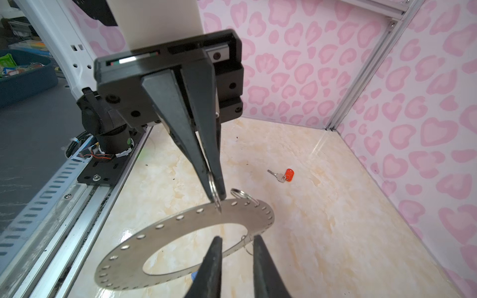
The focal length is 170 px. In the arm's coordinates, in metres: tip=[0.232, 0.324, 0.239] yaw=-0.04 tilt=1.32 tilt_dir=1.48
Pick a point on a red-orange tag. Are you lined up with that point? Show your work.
Red-orange tag: at (289, 174)
Spot straight below the gripper: below the picture
Offset right in the picture ≈ 0.199 m
Offset up in the picture ≈ 0.271 m
Picture right, in the arm's axes = (cos(yaw), sin(yaw)) = (cos(-0.04), sin(-0.04)) = (0.999, -0.040)
Picture up, in the arm's axes = (-sin(yaw), cos(yaw)) = (0.040, 0.999)
Move = offset right · picture right + offset up · picture up = 0.199 · (0.999, -0.040) + 0.271 · (0.040, 0.999) = (0.210, 0.263) m
Goal = tip + move = (0.232, 0.324) + (0.210, 0.263) = (0.442, 0.587) m
Length of the move = √(0.210² + 0.263²) = 0.337 m
Lined up (within 0.02 m)? 0.337 ≥ 0.02, so no
